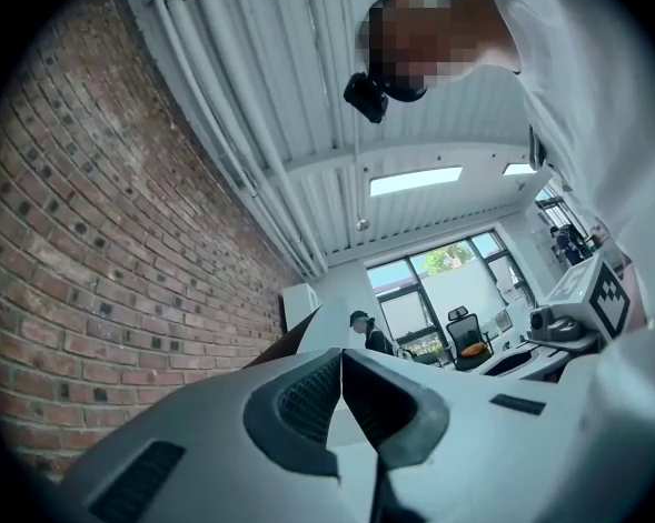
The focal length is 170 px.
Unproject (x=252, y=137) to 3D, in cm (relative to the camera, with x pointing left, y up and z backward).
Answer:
(65.3, 107.4, -121.9)

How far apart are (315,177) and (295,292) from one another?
1.273 meters

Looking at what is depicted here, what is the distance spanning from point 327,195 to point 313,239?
578 mm

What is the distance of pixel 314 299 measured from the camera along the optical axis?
1.737m

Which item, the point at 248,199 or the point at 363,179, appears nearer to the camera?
the point at 248,199

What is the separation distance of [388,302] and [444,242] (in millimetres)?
1845

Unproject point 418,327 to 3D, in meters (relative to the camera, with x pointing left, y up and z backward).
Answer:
(-1.617, -1.170, -2.626)

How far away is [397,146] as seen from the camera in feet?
4.601

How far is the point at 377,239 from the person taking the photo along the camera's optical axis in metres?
3.124

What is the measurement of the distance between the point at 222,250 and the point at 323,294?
2131 mm

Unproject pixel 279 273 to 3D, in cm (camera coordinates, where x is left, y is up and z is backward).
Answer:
(54.9, -13.8, -189.8)

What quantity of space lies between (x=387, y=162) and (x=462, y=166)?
2.934ft

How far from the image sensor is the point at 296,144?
1424 mm

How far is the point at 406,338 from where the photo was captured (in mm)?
2581

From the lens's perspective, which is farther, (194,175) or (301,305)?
(301,305)

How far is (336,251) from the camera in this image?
318.8 centimetres

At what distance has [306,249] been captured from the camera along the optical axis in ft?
8.028

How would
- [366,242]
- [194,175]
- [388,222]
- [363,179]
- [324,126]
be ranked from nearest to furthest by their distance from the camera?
[194,175] → [324,126] → [363,179] → [388,222] → [366,242]

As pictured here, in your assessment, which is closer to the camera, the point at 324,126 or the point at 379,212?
the point at 324,126

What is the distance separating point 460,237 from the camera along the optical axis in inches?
122.03

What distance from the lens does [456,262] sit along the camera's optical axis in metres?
2.993

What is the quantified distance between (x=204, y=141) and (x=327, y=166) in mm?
1040

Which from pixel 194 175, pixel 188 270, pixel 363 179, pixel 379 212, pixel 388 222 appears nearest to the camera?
pixel 188 270
